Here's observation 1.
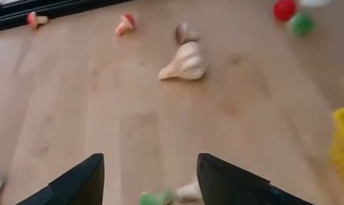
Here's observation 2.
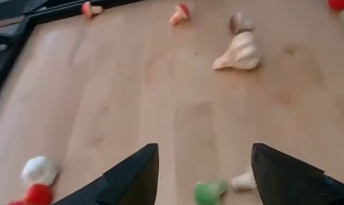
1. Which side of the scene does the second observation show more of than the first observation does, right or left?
left
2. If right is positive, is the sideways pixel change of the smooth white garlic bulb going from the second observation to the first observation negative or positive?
negative
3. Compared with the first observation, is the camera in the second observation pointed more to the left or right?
left
